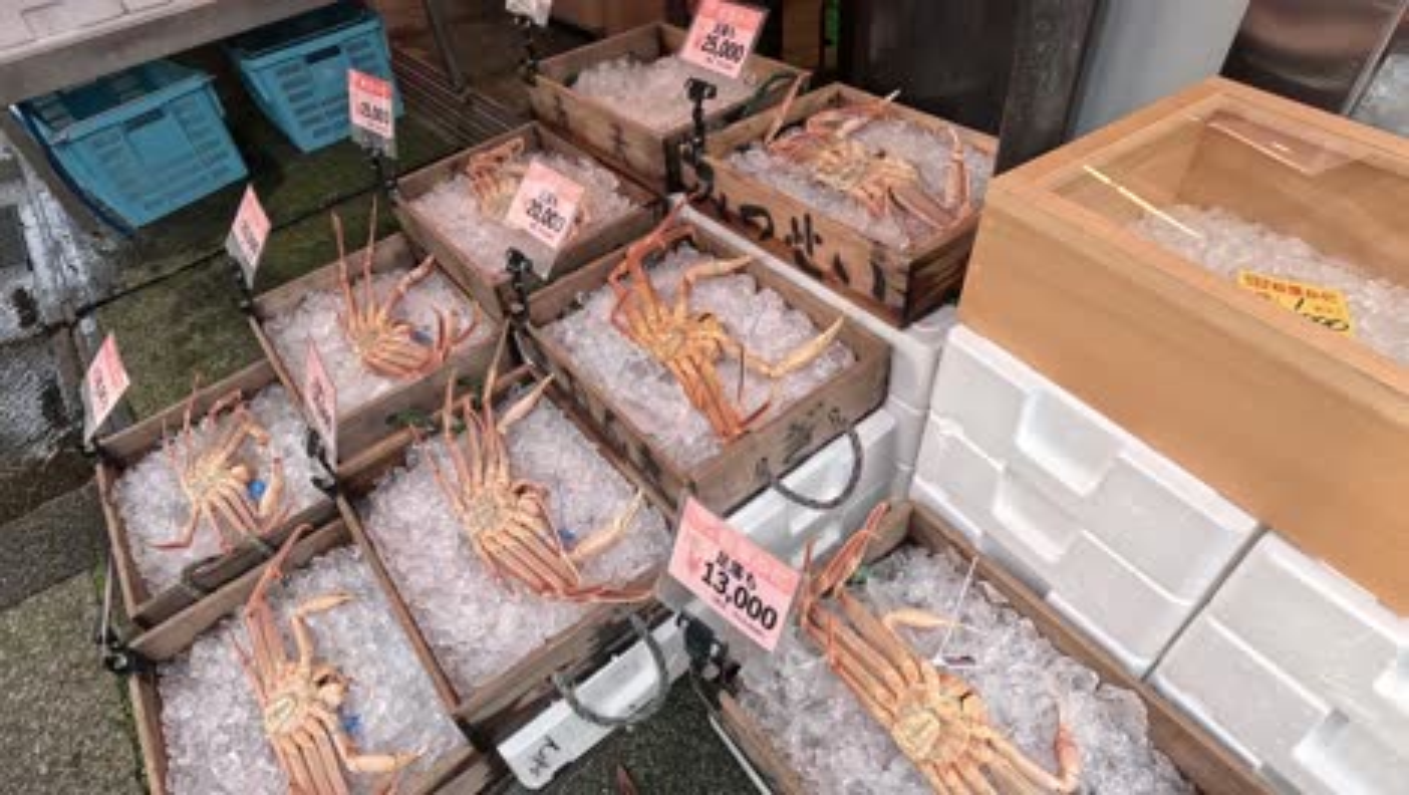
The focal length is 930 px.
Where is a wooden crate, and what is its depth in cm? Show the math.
Location: (543, 660)
Edges: (410, 432), (552, 700)
Size in the image = √((552 − 410)² + (700 − 432)²) = 303 px
True size ≈ 48.3 cm
Distance = focal length × true size / size in the image = 930 × 48.3 / 303 = 148.2 cm
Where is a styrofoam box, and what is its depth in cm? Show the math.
Location: (1073, 501)
Edges: (934, 386), (1199, 603)
Size in the image = √((1199 − 934)² + (603 − 386)²) = 343 px
True size ≈ 52.8 cm
Distance = focal length × true size / size in the image = 930 × 52.8 / 343 = 143.2 cm
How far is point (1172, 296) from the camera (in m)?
1.164
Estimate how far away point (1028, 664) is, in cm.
154.7
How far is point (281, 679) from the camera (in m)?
1.576
